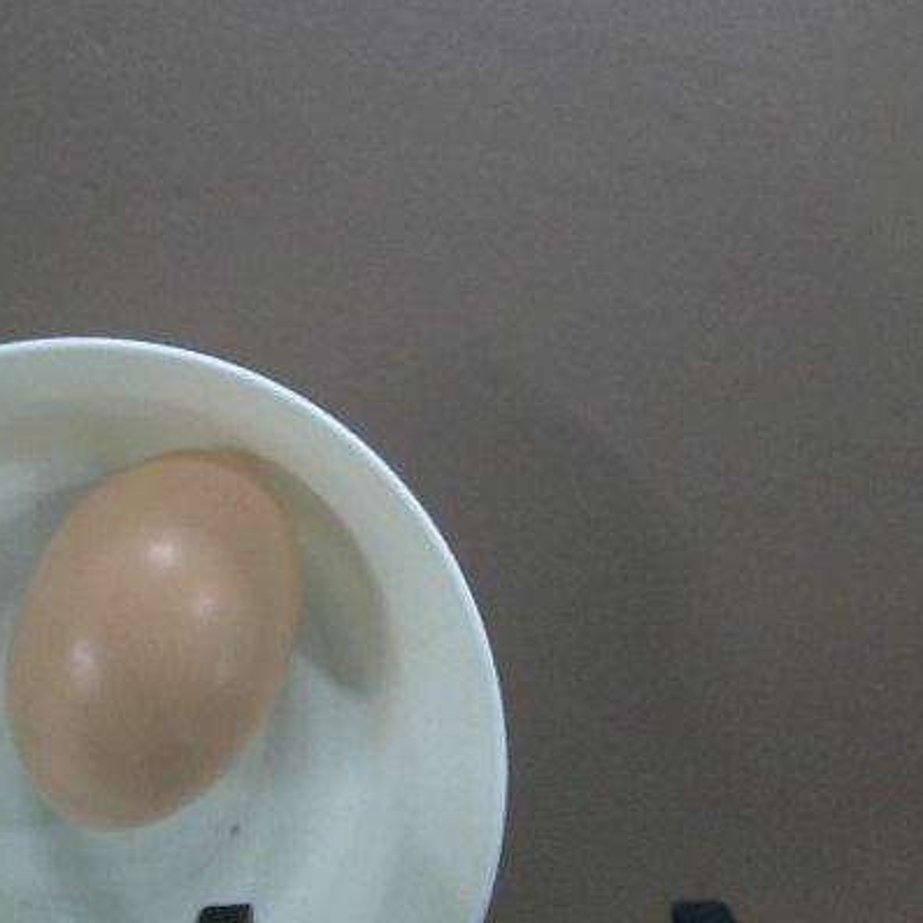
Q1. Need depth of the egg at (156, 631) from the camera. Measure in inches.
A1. Roughly 6.1 in.

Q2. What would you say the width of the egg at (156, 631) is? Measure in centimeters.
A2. About 4.1 cm across.

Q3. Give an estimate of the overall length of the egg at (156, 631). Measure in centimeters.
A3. It's 5.8 cm long.

